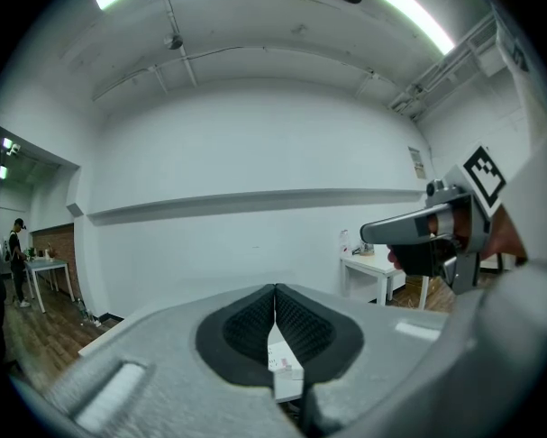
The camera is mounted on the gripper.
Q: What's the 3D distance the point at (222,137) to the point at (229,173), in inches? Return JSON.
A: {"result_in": 17}
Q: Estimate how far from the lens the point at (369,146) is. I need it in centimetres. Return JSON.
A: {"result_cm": 139}
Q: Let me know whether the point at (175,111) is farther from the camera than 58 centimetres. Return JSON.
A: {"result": true}
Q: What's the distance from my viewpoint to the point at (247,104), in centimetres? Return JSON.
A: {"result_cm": 127}
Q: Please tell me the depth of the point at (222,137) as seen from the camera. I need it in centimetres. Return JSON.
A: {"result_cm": 120}
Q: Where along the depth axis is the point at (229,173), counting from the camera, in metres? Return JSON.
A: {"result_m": 1.17}
